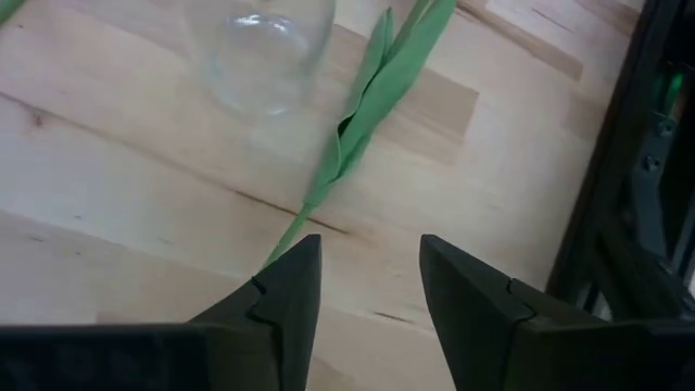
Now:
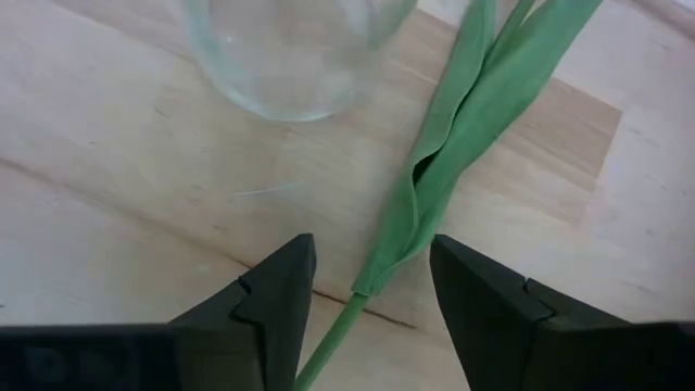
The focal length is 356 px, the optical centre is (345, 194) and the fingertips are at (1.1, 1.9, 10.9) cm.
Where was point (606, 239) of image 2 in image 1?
[471, 175]
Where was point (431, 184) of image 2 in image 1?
[350, 135]
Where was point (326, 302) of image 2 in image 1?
[284, 214]
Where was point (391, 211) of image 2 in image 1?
[326, 154]
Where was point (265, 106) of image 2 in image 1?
[241, 103]
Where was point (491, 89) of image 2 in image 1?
[386, 74]
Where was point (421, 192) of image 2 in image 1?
[344, 140]
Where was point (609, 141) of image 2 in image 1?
[471, 112]
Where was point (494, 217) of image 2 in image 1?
[395, 161]
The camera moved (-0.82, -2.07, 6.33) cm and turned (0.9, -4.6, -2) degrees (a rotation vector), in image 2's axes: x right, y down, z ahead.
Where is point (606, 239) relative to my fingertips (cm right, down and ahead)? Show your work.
In image 1: (471, 175)
Lens distortion: small
Without the rotation = (471, 175) rotated by (-0.9, 4.6, 2) degrees = (505, 185)
Parallax in x = 505 - 606 = -101 px
Pixels from centre = 505 - 345 = 160 px
Depth = (focal length · move right - pixels from centre · move ahead) / parallax = (356 · (-0.82) - 160 · 6.33) / (-101) = (-291.92 - 1012.8) / (-101) = -1304.72 / (-101) = 12.9 cm
Right of the camera ≈ 9.6 cm
Down from the camera ≈ 1.7 cm
From the fingertips = (right, down, depth) - fingertips = (9.6, 1.7, 12.9) - (1.1, 1.9, 10.9) = (8.5, -0.2, 2.0) cm
Between the fingers? no
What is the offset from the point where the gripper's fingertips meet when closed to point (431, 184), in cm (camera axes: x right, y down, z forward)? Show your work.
In image 1: (350, 135)
Lens distortion: small
Without the rotation = (350, 135) rotated by (-0.9, 4.6, 2) degrees = (381, 141)
Parallax in x = 381 - 431 = -50 px
Pixels from centre = 381 - 345 = 36 px
Depth = (focal length · move right - pixels from centre · move ahead) / parallax = (356 · (-0.82) - 36 · 6.33) / (-50) = (-291.92 - 227.88) / (-50) = -519.8 / (-50) = 10.4 cm
Right of the camera = (x - centre x) · depth / focal length = (431 - 345) · 10.4 / 356 = 2.5 cm
Down from the camera = (y - centre y) · depth / focal length = (184 - 194) · 10.4 / 356 = -0.3 cm
From the fingertips = (right, down, depth) - fingertips = (2.5, -0.3, 10.4) - (1.1, 1.9, 10.9) = (1.4, -2.2, -0.5) cm
Between the fingers? no
